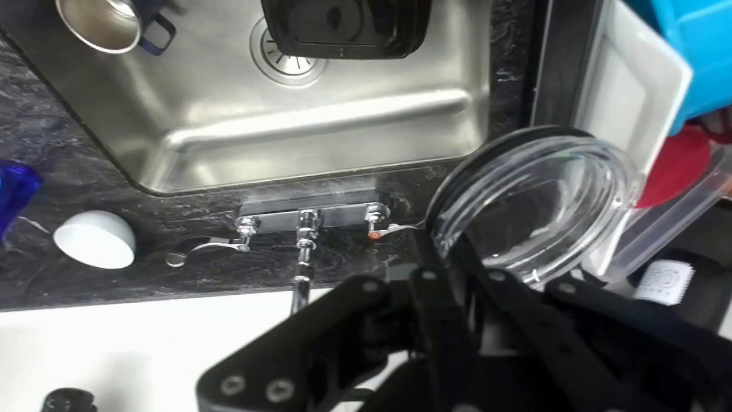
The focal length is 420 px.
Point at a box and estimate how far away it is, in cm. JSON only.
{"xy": [346, 28], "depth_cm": 56.4}
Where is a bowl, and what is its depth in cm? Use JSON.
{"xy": [95, 239], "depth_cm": 73.0}
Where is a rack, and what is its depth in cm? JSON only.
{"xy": [565, 71], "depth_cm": 38.9}
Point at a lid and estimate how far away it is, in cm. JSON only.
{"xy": [532, 203], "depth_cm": 18.4}
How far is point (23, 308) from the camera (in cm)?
99.8
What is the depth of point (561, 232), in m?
0.19
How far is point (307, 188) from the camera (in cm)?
66.7
